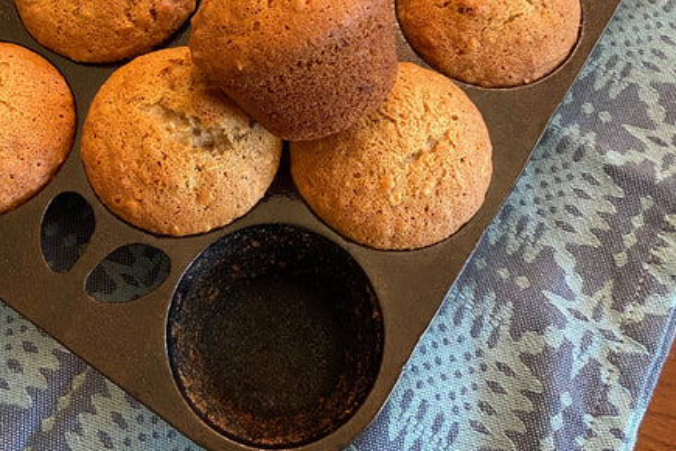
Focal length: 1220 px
What's the real length of the pan handle hole at [66, 230], longest dimension? In mm, please. Answer in JSON.
=> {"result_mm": 27}
Let me know the depth of the muffin at [297, 27]. In mm, please. Answer in JSON.
=> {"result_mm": 324}
Is the width of the pan handle hole at [66, 230] above 30 millimeters? Answer in JSON.
=> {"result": false}
How far is the muffin tin at [269, 272] from me, looking through this camera? In mm, please. Answer in JSON.
=> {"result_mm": 389}
The empty muffin cup at [275, 336]: how wide? In mm, please. Answer in JSON.
=> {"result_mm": 66}
